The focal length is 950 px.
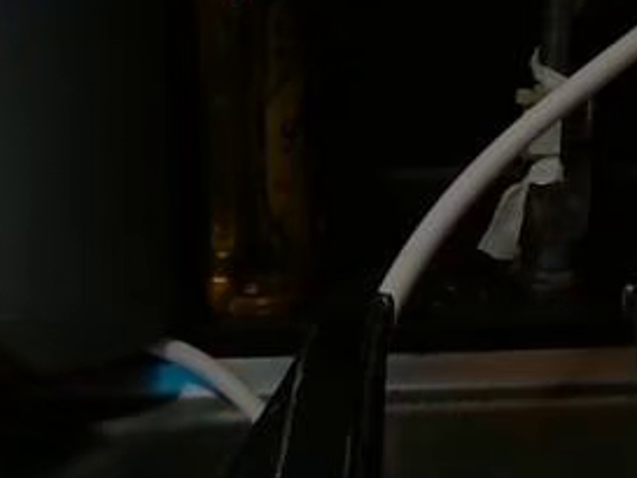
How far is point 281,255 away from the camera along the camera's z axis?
0.49 meters

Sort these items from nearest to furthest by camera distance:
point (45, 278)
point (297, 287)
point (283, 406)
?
point (283, 406)
point (45, 278)
point (297, 287)

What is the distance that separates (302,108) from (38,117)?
0.426 ft

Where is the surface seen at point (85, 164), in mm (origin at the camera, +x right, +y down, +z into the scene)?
(-98, -32, 414)

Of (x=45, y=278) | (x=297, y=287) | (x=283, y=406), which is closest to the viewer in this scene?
(x=283, y=406)

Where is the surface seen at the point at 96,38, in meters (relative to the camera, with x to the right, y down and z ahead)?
(-0.090, -0.083, 0.397)

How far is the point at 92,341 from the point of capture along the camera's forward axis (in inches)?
17.55

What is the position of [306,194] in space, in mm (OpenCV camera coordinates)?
(-5, -23, 490)

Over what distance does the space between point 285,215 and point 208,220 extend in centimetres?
3.8

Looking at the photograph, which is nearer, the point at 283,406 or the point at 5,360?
the point at 283,406

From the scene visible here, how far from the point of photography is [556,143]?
1.457 feet

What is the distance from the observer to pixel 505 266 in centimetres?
51.4

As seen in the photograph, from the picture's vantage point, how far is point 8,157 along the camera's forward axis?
404 mm

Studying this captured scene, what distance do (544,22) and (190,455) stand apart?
10.69 inches

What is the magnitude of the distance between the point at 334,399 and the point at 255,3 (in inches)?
15.02

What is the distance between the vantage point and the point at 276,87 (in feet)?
1.50

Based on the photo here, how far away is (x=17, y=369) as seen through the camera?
1.449ft

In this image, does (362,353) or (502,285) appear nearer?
(362,353)

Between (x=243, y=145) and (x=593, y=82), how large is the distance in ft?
0.59

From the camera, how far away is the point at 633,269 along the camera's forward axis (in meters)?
0.51

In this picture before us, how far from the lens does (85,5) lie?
15.36 inches

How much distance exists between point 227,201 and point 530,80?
0.586 feet
